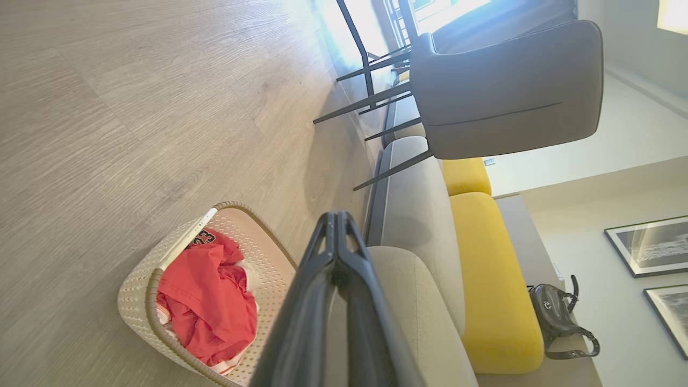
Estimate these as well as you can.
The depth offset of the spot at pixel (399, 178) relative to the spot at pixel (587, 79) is 0.71 meters.
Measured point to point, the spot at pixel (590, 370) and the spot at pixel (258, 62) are 2.00 meters apart.
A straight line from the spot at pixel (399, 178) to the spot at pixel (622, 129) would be 2.46 meters long.
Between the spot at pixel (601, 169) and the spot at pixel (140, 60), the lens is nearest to the spot at pixel (140, 60).
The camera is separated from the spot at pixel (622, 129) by 2.28 meters.
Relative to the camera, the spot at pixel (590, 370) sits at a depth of 1.18 meters.
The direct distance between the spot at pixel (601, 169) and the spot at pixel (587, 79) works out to 2.02 meters.
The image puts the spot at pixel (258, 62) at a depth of 0.85 meters.
